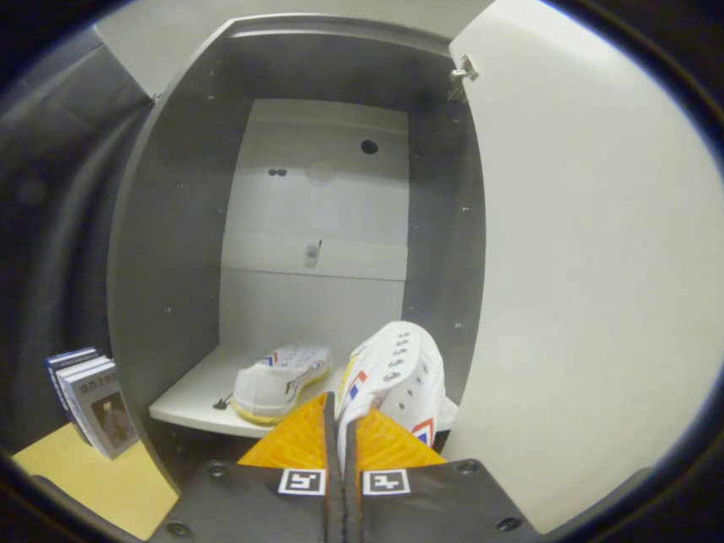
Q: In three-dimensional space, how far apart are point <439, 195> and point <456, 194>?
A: 5.3 centimetres
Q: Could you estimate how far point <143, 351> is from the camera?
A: 19.4 centimetres
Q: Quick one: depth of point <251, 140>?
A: 45.5 centimetres
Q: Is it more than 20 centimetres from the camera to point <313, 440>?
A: No
